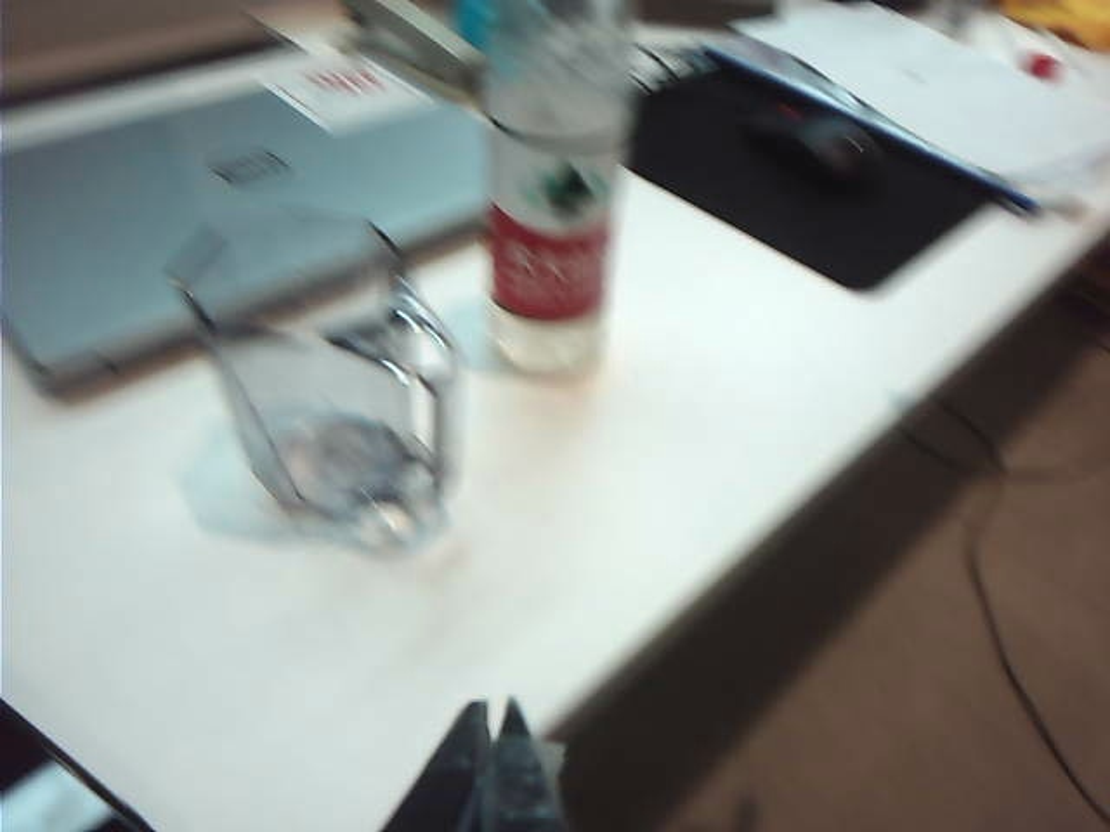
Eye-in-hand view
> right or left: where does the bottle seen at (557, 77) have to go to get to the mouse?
Right.
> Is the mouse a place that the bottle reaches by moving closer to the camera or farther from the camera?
Farther.
